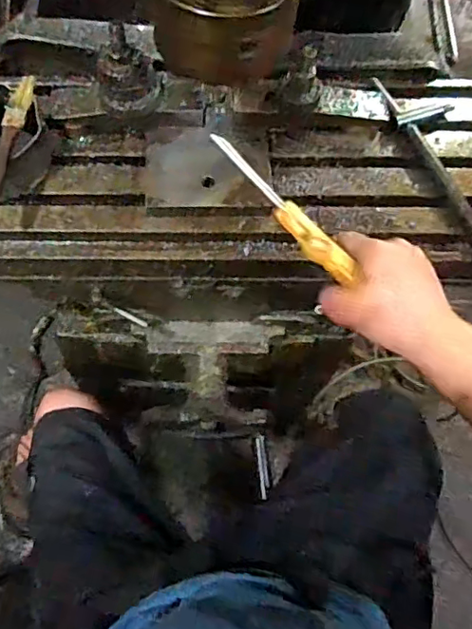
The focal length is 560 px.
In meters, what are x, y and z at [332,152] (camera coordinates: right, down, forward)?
(0.104, -0.181, 0.616)

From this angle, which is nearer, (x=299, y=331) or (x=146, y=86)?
(x=146, y=86)

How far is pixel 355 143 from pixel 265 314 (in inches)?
8.99

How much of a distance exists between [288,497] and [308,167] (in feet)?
1.25

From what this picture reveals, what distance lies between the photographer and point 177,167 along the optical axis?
56.3cm

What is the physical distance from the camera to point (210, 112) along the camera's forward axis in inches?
22.66

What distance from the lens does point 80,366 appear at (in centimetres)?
88.9

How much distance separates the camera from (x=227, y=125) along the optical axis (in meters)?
0.58

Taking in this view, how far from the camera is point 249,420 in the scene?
0.68 meters

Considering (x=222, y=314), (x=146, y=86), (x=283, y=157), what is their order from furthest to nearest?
(x=222, y=314), (x=283, y=157), (x=146, y=86)

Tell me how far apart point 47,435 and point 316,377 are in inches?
15.73

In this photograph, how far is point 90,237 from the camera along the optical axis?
0.56 m

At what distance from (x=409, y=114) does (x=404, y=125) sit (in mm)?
15

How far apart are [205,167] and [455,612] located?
1.16 meters

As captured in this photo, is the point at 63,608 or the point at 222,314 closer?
the point at 63,608

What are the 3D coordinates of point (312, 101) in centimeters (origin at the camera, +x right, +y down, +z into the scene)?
(7.8, -22.5, 57.9)

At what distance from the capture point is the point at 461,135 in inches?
25.23

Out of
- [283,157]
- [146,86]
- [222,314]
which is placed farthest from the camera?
[222,314]

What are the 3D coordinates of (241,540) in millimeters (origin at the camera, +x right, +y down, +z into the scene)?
(3, 254, 667)

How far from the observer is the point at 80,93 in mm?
577

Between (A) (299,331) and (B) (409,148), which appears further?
(A) (299,331)

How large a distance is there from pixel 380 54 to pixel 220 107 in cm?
20.8

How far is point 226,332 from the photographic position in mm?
707
